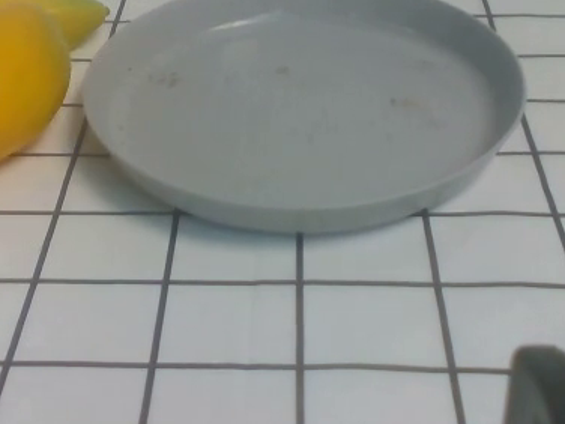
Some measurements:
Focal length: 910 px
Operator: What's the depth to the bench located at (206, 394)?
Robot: About 292 millimeters.
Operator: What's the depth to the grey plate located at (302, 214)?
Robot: About 340 millimeters.
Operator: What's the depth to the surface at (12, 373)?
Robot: About 300 millimeters.
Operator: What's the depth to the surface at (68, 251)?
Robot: About 349 millimeters.
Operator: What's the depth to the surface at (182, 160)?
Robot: About 387 millimeters.
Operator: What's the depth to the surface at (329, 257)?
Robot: About 345 millimeters.
